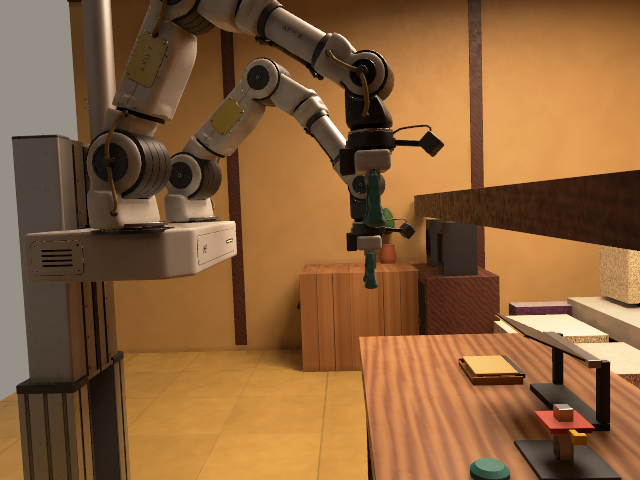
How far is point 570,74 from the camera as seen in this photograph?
4.182m

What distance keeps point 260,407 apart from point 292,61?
106.48 inches

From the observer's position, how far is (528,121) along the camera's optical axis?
166.19 inches

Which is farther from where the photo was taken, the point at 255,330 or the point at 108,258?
the point at 255,330

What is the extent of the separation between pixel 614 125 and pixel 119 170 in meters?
4.394

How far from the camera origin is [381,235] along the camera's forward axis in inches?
41.41

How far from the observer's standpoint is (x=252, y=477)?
2.360m

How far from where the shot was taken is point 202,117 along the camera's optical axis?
4.336 metres

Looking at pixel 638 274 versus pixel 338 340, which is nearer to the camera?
pixel 638 274

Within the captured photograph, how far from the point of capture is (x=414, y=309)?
12.317ft

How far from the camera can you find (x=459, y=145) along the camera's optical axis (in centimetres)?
425.9

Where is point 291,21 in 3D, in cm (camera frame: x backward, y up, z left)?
(-73.6, 30.7, 4.0)

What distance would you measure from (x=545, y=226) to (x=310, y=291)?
242.2 cm

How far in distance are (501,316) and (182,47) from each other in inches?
32.22

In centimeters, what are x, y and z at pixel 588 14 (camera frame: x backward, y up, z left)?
(-414.4, 178.3, -212.3)

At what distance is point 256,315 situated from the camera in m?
4.430

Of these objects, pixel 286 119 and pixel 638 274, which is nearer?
pixel 638 274

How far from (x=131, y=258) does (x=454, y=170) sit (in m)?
3.766

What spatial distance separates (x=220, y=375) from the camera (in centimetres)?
381.6

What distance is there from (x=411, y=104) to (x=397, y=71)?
0.288 m

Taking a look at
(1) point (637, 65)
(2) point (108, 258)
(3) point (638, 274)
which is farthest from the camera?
(1) point (637, 65)

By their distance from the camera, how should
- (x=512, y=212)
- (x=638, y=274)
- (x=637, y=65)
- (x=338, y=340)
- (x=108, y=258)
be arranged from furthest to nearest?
(x=637, y=65)
(x=338, y=340)
(x=638, y=274)
(x=512, y=212)
(x=108, y=258)

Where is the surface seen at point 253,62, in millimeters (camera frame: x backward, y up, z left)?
(-1094, 371, 139)
